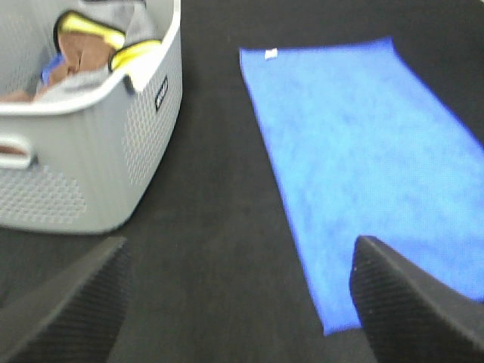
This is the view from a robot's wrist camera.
> Please find the distance between the white bin located at (94, 150) and the gripper's fingertips.
(A) 2.2in
(B) 11.0in
(C) 3.8in
(D) 6.4in
B
